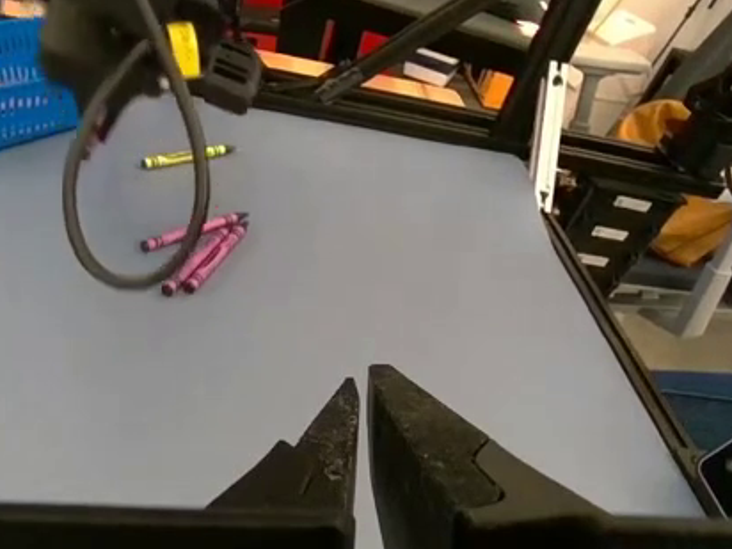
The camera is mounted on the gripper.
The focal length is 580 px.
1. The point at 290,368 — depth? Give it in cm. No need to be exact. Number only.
34
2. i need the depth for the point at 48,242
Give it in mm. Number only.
363
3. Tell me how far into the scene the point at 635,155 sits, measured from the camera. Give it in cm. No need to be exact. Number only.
74
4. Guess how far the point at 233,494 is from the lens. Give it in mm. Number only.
59
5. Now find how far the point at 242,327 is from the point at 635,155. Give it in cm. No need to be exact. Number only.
58
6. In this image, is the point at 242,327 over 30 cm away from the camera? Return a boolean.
True
